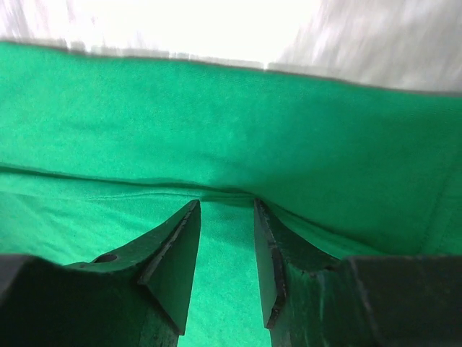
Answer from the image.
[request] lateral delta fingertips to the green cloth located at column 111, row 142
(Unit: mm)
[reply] Approximately 70 mm to the left.
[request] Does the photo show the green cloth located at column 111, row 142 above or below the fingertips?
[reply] The green cloth located at column 111, row 142 appears above the fingertips in the photo.
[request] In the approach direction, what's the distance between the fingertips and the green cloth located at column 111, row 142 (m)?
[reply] Estimated 0.039 m.
